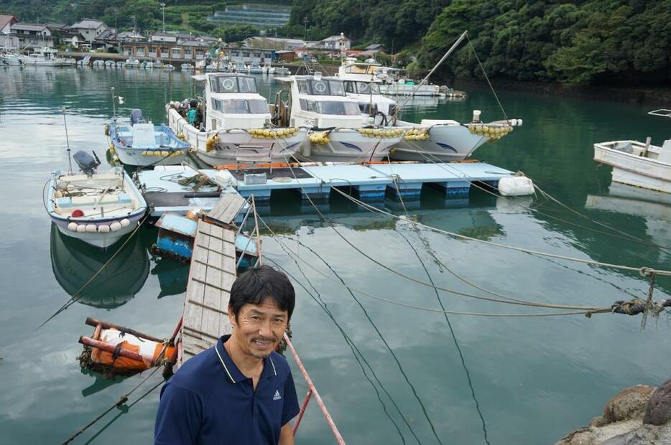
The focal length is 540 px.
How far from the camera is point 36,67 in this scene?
69500mm

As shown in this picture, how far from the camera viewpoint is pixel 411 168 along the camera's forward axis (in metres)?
16.4

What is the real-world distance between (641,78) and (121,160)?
45667 mm

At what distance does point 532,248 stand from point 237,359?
10.7 m

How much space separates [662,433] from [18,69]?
74311 millimetres

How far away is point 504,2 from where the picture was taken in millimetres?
59219

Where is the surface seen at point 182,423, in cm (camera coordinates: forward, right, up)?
(206, -58, -77)

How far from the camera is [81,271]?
9.91 m

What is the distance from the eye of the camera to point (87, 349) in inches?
276

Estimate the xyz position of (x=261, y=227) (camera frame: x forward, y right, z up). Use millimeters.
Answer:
(12555, -1717, -109)

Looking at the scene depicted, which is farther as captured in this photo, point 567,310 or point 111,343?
point 567,310

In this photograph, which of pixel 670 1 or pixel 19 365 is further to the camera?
pixel 670 1

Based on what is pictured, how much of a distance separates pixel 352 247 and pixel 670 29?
137 feet

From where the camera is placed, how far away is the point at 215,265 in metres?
8.15

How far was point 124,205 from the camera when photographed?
37.2ft

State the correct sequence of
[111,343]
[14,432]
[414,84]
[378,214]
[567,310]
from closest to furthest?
[14,432], [111,343], [567,310], [378,214], [414,84]

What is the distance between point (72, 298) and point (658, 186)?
1670 centimetres

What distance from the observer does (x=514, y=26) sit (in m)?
54.7

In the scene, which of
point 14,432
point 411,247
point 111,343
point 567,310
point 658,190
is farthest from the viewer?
point 658,190

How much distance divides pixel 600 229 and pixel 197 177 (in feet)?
33.4

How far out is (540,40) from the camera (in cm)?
5344

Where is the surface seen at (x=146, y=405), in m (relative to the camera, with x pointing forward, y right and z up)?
(6.20, -2.17, -2.10)
